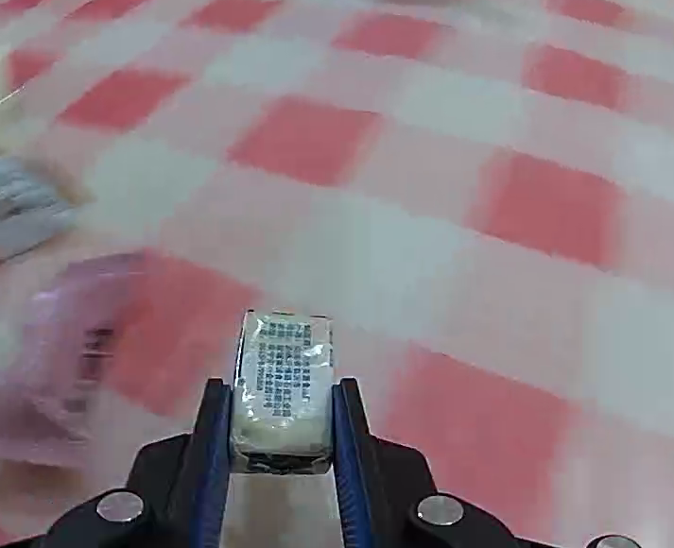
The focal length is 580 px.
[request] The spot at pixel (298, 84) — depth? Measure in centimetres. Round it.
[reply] 29 cm from the camera.
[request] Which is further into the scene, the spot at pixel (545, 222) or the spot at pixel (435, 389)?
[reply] I'd go with the spot at pixel (545, 222).
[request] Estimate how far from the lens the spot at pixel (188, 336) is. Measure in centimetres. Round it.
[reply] Estimated at 19 cm.
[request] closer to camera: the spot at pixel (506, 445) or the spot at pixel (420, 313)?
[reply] Pretty sure it's the spot at pixel (506, 445).
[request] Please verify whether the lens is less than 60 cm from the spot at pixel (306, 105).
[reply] yes
